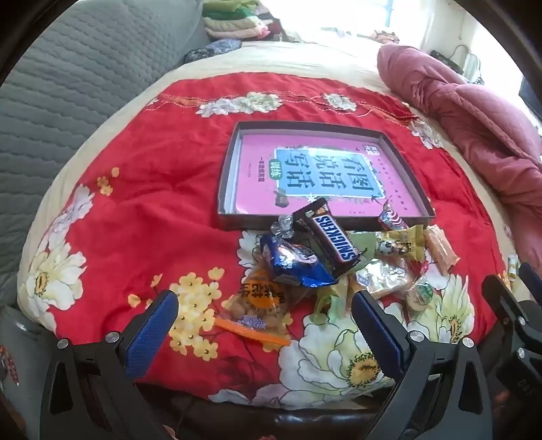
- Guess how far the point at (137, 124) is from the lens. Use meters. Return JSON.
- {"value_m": 0.398}
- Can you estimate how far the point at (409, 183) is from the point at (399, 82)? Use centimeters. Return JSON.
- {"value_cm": 60.5}
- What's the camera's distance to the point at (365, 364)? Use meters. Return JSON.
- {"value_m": 0.161}
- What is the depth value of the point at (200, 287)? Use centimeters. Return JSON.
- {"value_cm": 20.3}
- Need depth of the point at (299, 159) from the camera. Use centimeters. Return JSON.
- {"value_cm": 32.8}
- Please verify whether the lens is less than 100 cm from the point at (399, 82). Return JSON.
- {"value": true}
